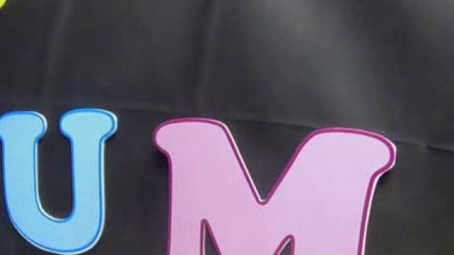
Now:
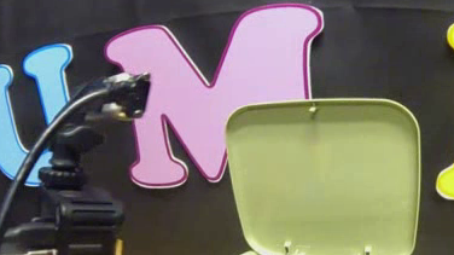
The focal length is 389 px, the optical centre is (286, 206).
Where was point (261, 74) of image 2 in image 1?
[320, 202]
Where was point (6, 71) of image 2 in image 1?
[40, 122]
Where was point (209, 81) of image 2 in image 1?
[262, 197]
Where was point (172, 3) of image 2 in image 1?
[237, 98]
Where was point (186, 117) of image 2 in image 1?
[229, 229]
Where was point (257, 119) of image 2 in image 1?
out of view
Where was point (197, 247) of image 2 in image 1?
out of view
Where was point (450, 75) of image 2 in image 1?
out of view
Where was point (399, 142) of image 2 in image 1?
out of view
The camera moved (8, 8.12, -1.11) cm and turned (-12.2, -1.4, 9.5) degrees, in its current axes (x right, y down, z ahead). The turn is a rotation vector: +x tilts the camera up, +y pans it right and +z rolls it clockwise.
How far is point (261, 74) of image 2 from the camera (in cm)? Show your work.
In image 1: (320, 202)
Lens distortion: too large to triangulate
Depth ≈ 50.9 cm
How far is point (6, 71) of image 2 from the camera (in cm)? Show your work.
In image 1: (40, 122)
Lens distortion: too large to triangulate
Depth ≈ 56.0 cm
